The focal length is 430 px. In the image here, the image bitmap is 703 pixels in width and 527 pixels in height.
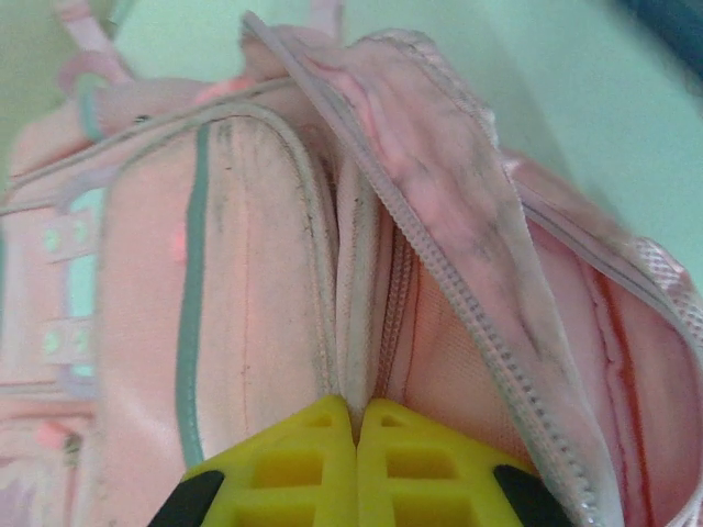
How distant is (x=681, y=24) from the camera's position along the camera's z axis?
25.8cm

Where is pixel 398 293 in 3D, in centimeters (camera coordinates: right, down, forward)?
(1.0, 0.7, 9.7)

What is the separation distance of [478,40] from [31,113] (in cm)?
38.4

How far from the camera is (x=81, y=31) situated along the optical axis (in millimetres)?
380

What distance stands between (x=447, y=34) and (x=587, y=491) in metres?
0.306

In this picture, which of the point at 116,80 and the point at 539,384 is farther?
the point at 116,80

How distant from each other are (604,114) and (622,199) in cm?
5.5

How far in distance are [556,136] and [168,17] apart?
0.325 m

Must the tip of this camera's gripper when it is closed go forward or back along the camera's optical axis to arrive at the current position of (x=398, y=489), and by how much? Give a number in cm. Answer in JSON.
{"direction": "back", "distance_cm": 3.5}

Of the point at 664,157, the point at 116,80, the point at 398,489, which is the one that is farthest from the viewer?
the point at 116,80

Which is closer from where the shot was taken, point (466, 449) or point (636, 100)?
point (466, 449)

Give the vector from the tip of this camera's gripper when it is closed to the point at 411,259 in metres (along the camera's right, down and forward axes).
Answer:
(0.012, -0.036, 0.004)

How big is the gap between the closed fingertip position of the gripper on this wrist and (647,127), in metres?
0.265

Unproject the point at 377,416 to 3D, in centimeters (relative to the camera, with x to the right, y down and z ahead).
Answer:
(0.5, 2.9, 8.1)

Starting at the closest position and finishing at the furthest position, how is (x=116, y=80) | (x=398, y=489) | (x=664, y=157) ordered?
(x=398, y=489)
(x=664, y=157)
(x=116, y=80)

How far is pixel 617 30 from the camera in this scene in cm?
26.9

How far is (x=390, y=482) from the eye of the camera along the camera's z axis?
2.37 inches

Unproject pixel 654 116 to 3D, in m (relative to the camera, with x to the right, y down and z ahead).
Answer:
(0.181, -0.087, 0.256)

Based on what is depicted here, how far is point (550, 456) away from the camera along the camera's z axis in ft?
0.207

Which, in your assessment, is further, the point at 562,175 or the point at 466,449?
the point at 562,175

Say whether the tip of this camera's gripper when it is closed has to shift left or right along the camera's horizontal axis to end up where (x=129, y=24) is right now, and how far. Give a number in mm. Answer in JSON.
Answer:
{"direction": "left", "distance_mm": 196}

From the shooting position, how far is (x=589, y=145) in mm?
262

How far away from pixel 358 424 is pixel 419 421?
11 millimetres

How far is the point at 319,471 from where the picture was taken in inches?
2.78

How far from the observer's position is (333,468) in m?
0.064

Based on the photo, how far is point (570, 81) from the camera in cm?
27.1

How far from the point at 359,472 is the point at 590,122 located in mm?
275
